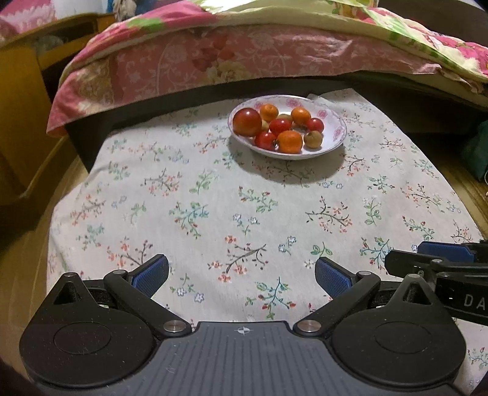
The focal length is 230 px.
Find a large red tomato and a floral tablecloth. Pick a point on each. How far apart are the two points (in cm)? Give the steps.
Large red tomato: at (246, 121), depth ≈ 29.3 cm
Floral tablecloth: at (213, 198), depth ≈ 27.5 cm
Offset across the image ≈ 11.2 cm
Depth offset = 29.3 - 27.5 = 1.8 cm
Distance = √(offset across the image² + depth offset²) = √(11.2² + 1.8²) = 11.3 cm
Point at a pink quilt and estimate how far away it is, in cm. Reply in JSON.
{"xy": [213, 55], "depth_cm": 35.2}
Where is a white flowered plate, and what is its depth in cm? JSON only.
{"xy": [335, 133], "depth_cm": 31.9}
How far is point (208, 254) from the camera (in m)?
0.227
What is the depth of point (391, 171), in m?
0.286
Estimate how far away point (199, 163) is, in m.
0.319
